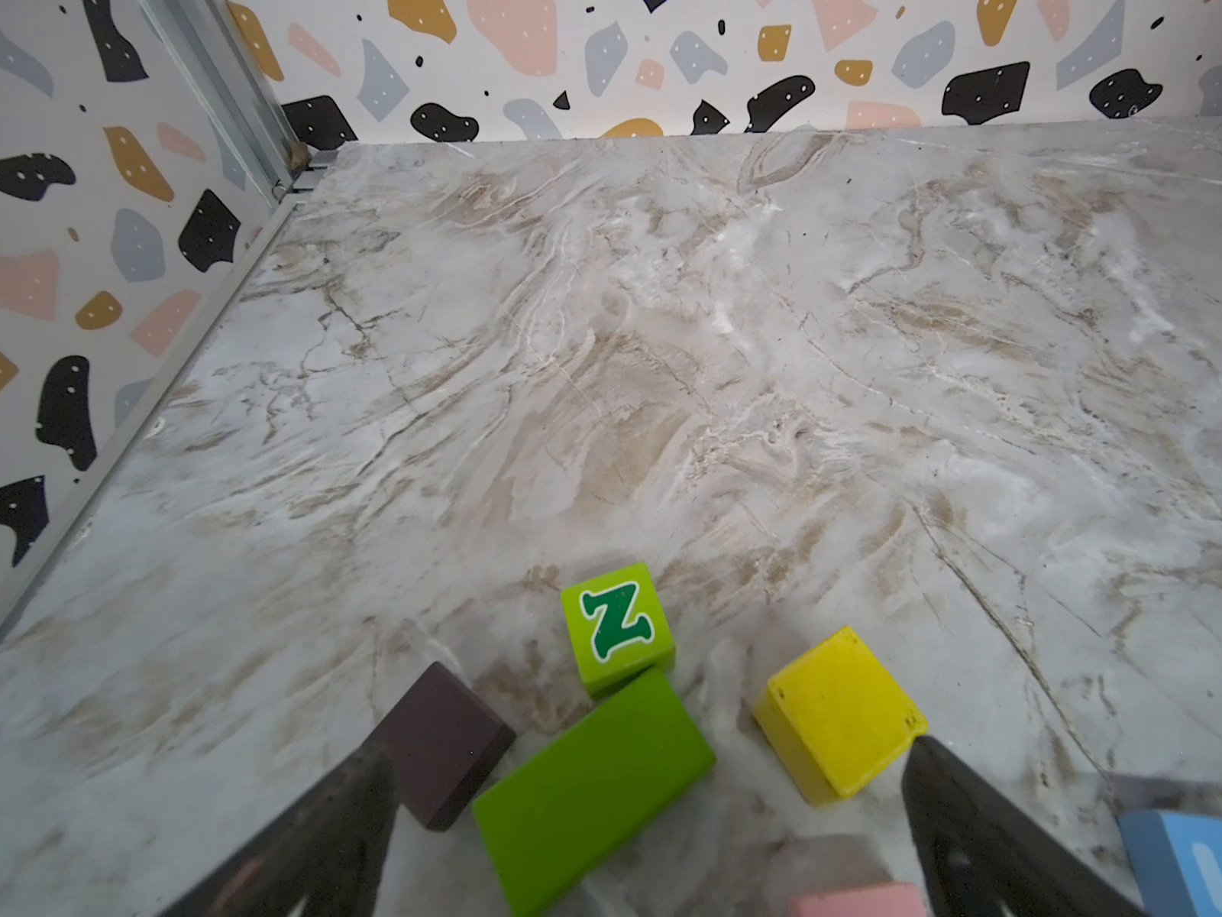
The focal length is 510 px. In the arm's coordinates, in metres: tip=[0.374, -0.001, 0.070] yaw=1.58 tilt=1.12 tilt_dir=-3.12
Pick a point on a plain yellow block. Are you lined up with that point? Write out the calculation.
Plain yellow block: at (837, 715)
Going straight down, the gripper lands at: (655, 804)
Error right in the picture ≈ 0.045 m
Error up in the picture ≈ 0.015 m
Picture right, in the arm's axes = (cos(yaw), sin(yaw)) = (cos(1.58), sin(1.58)) = (-0.009, 1.000)
Picture up, in the arm's axes = (-sin(yaw), cos(yaw)) = (-1.000, -0.009)
Move = error right × picture right + error up × picture up = 0.045 × (-0.009, 1.000) + 0.015 × (-1.000, -0.009) = (-0.015, 0.045) m
Target = tip + move = (0.374, -0.001) + (-0.015, 0.045) = (0.359, 0.044) m
Distance to move = √((-0.015)² + 0.045²) = 0.047 m
Lined up (within 0.02 m)? 0.047 ≥ 0.02, so no
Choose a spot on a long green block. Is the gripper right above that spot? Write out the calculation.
Long green block: at (594, 793)
Going straight down, the gripper lands at: (655, 804)
Error right in the picture ≈ -0.016 m
Error up in the picture ≈ 0.002 m
Picture right, in the arm's axes = (cos(yaw), sin(yaw)) = (cos(1.58), sin(1.58)) = (-0.009, 1.000)
Picture up, in the arm's axes = (-sin(yaw), cos(yaw)) = (-1.000, -0.009)
Move = error right × picture right + error up × picture up = -0.016 × (-0.009, 1.000) + 0.002 × (-1.000, -0.009) = (-0.002, -0.016) m
Target = tip + move = (0.374, -0.001) + (-0.002, -0.016) = (0.372, -0.017) m
Distance to move = √((-0.002)² + (-0.016)²) = 0.016 m
Lined up (within 0.02 m)? 0.016 < 0.02, so yes
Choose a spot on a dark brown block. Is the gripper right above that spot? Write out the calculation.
Dark brown block: at (443, 743)
Going straight down, the gripper lands at: (655, 804)
Error right in the picture ≈ -0.057 m
Error up in the picture ≈ 0.014 m
Picture right, in the arm's axes = (cos(yaw), sin(yaw)) = (cos(1.58), sin(1.58)) = (-0.009, 1.000)
Picture up, in the arm's axes = (-sin(yaw), cos(yaw)) = (-1.000, -0.009)
Move = error right × picture right + error up × picture up = -0.057 × (-0.009, 1.000) + 0.014 × (-1.000, -0.009) = (-0.013, -0.057) m
Target = tip + move = (0.374, -0.001) + (-0.013, -0.057) = (0.361, -0.058) m
Distance to move = √((-0.013)² + (-0.057)²) = 0.058 m
Lined up (within 0.02 m)? 0.058 ≥ 0.02, so no
